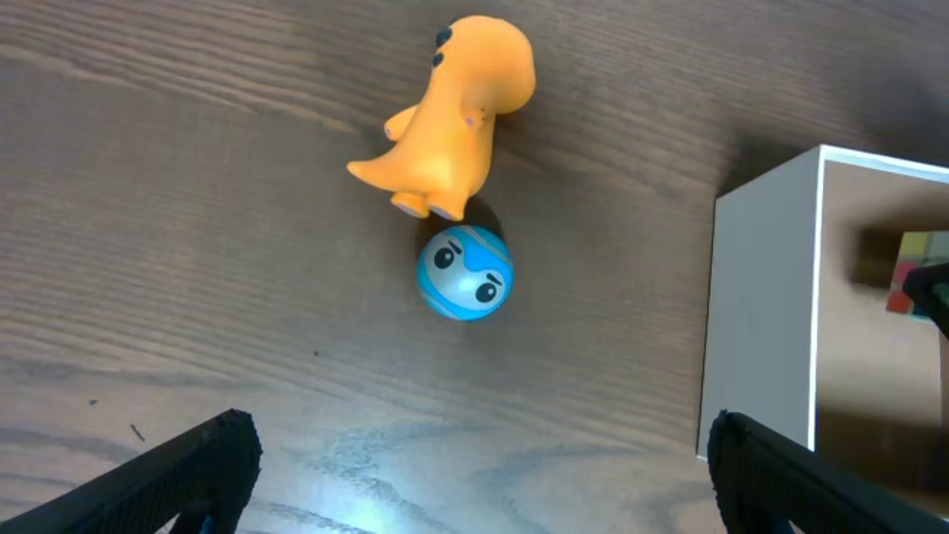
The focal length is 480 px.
Input: Horizontal alignment with the orange dinosaur requires moving which way, left or right?
Output: left
Input: Is the blue face ball less than 40cm away from the gripper tips or not?
Output: yes
Input: camera to the orange dinosaur distance pls
In centimeters, please. A rough figure will do. Just the number.
Output: 28
